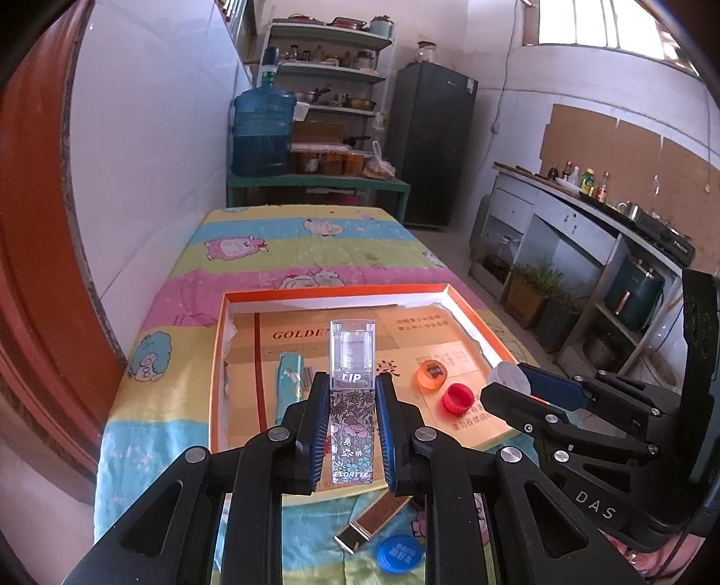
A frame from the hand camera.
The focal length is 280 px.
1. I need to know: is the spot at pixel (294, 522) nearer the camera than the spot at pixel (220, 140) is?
yes
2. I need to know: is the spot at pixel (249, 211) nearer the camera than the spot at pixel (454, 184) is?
yes
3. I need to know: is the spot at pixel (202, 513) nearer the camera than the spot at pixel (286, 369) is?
yes
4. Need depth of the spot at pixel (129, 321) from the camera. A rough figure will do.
246mm
